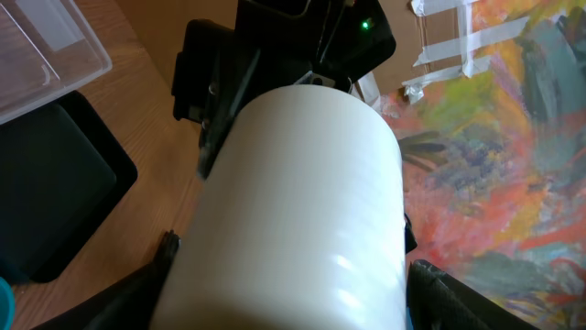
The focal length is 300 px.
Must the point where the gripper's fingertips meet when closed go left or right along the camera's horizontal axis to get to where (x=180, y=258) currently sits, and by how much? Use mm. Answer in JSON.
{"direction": "left", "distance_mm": 30}

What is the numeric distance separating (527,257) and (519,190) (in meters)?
0.369

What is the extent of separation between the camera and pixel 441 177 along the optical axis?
40.64 inches

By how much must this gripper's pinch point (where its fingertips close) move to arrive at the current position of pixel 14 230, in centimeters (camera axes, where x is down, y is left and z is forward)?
(4.8, 35.3, 27.7)

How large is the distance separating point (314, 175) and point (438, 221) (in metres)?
1.199

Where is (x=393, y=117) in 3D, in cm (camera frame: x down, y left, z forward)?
(-14.9, -30.8, 92.6)

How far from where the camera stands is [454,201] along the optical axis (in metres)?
1.080

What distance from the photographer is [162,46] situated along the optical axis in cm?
82.2

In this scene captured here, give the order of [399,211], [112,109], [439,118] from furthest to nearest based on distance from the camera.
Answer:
[439,118]
[112,109]
[399,211]

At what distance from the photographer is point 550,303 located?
136.2cm

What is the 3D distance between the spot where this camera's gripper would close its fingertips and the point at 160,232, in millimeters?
623

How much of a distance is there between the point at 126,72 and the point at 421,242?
3.775 ft

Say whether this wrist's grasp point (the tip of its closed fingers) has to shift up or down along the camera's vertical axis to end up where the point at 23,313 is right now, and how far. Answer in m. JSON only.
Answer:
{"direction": "down", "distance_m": 0.144}

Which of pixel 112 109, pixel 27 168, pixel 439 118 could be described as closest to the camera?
pixel 27 168

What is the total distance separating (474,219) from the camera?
1.119 meters

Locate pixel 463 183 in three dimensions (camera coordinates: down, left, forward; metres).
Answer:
(0.064, -0.597, 1.043)

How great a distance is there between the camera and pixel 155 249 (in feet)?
1.984

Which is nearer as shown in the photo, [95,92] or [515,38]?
[95,92]

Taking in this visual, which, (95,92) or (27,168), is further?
(95,92)

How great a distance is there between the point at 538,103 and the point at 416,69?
40.9cm

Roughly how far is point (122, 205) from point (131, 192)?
0.040 meters

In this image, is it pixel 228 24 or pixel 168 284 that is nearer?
pixel 168 284

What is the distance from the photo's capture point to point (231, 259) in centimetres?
7.0

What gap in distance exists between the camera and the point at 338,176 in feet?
0.263

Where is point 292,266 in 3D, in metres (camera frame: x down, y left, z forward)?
(0.023, 0.000, 0.068)

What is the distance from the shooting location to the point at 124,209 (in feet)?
1.842

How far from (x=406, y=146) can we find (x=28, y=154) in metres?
0.933
